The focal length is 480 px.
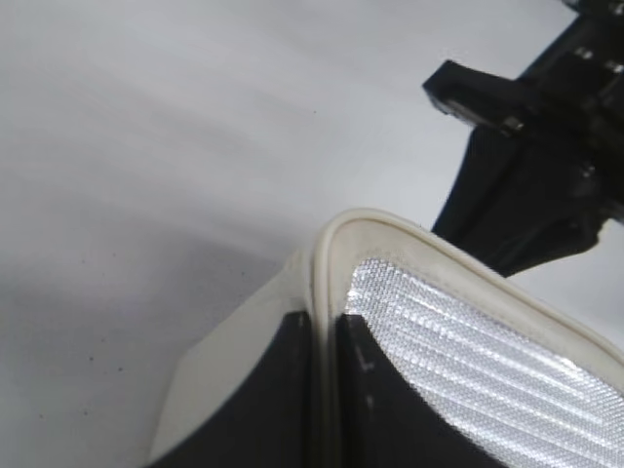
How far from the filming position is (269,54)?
1.202 feet

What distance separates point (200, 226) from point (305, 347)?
7.54 inches

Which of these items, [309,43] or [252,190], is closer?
[252,190]

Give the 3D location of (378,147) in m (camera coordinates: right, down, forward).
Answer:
(0.050, -0.053, 0.362)

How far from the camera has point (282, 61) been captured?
0.368 meters

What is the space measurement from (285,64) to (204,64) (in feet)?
0.207

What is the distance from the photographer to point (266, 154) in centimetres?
32.0

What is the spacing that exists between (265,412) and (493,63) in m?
0.473

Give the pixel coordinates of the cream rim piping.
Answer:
(324, 292)

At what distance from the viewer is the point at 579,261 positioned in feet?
1.251

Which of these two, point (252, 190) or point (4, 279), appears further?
point (252, 190)

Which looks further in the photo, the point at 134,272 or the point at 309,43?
the point at 309,43

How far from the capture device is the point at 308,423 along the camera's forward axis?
0.096 metres

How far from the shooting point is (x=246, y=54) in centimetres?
35.7

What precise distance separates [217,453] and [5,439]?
0.189 meters

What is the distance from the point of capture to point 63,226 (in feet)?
0.822

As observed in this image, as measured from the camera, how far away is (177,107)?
0.311 m

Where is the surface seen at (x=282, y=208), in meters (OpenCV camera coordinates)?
(-0.019, -0.006, 0.304)
